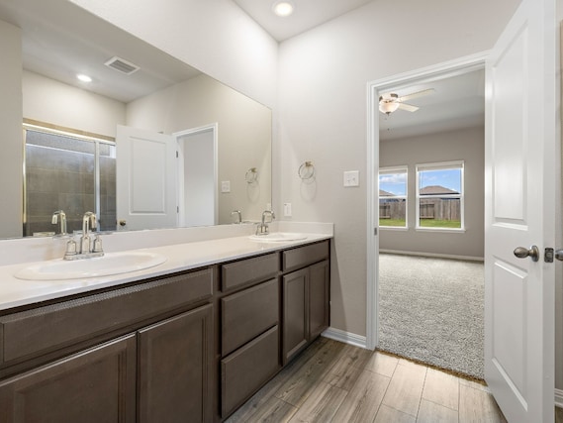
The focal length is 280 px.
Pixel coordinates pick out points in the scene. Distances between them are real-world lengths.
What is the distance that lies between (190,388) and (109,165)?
113cm

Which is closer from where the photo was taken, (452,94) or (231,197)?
(231,197)

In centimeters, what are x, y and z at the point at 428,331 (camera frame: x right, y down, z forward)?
(123, 101, 242)

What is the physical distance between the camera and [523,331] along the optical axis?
126 centimetres

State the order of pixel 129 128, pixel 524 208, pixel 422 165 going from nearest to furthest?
pixel 524 208 → pixel 129 128 → pixel 422 165

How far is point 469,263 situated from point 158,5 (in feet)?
19.8

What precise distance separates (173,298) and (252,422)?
2.72 feet

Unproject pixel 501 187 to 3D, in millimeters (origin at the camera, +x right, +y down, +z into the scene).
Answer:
(1120, -122, 1492)

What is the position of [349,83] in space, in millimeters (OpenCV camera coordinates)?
(532, -1006, 2234)

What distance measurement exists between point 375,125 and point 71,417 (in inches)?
87.9

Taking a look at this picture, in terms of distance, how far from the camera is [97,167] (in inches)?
53.6

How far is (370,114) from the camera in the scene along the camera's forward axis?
6.97 feet

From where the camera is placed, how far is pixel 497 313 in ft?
5.07

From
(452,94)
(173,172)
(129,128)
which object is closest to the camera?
(129,128)

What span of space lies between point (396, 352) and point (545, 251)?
1327 mm

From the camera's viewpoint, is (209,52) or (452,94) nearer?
(209,52)

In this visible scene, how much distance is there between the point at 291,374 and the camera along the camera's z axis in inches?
69.9

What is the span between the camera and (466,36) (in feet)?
5.96

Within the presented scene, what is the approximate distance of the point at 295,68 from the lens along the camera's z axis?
8.28 feet

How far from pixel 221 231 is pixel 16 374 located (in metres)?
1.43

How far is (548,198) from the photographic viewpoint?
1088 millimetres

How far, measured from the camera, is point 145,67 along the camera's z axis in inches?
62.4

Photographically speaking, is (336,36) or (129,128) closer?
(129,128)
